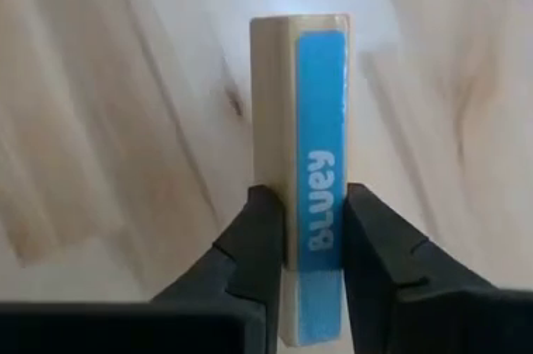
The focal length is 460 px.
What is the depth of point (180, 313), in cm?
3.7
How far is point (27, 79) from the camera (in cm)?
17.7
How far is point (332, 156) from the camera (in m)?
0.096
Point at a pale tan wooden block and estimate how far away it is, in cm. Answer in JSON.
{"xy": [300, 177], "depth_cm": 9.6}
